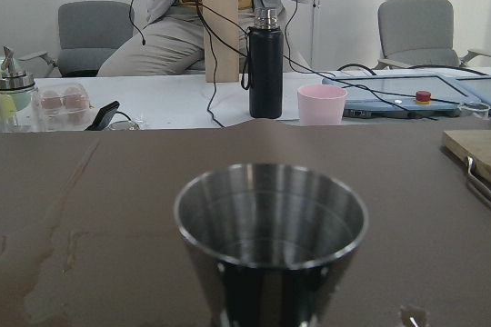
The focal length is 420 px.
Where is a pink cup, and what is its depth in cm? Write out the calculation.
Position in the image: (321, 102)
Edge pixels: (298, 104), (344, 104)
Size in the image = 344 - 298 = 46 px
Actual size ≈ 6.8 cm
Distance = focal length × actual size / size in the image = 420 × 6.8 / 46 = 62.1 cm
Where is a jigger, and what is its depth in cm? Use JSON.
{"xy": [273, 232], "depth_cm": 22.7}
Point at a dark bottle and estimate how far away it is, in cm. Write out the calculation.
Position in the image: (266, 40)
Edge pixels: (248, 63), (282, 63)
Size in the image = 282 - 248 = 34 px
Actual size ≈ 6.9 cm
Distance = focal length × actual size / size in the image = 420 × 6.9 / 34 = 85.2 cm
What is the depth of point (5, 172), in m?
0.472
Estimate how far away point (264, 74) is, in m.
0.864
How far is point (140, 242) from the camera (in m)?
0.349
